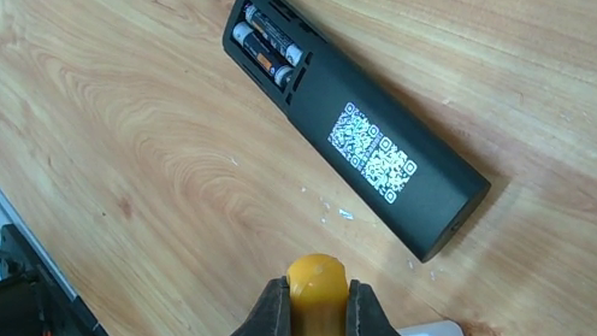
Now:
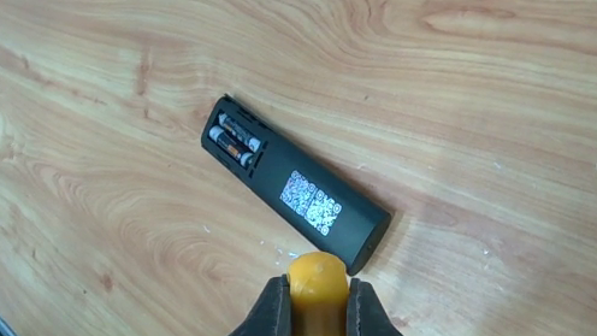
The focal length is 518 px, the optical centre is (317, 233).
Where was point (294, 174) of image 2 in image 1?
[348, 107]
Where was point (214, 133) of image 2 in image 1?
[240, 33]
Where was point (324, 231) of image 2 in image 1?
[389, 198]
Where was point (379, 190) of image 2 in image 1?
[475, 141]
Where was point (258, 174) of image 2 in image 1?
[298, 100]
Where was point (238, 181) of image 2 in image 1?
[272, 103]
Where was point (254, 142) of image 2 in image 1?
[293, 52]
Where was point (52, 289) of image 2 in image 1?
[71, 204]
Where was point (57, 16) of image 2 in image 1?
out of view
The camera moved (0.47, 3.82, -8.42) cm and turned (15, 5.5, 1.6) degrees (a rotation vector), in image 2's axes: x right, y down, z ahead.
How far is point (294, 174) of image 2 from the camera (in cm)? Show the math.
Same point in image 1: (348, 107)
Lens distortion: small
Without the rotation = (348, 107) rotated by (-15, -5.5, -1.6) degrees = (296, 245)
Disparity in y = 245 - 174 = 71 px
Pixels from centre = 245 - 233 = 12 px
Depth = (focal length * move down - pixels from centre * move ahead) / disparity = (518 * 3.82 - 12 * (-8.42)) / 71 = (1978.76 - (-101.04)) / 71 = 2079.8 / 71 = 29.3 cm
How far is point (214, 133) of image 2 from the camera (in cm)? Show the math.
Same point in image 1: (240, 33)
Lens distortion: small
Without the rotation = (240, 33) rotated by (-15, -5.5, -1.6) degrees = (191, 178)
Disparity in y = 178 - 133 = 45 px
Pixels from centre = 178 - 233 = -55 px
Depth = (focal length * move down - pixels from centre * move ahead) / disparity = (518 * 3.82 - (-55) * (-8.42)) / 45 = (1978.76 - 463.1) / 45 = 1515.66 / 45 = 33.7 cm
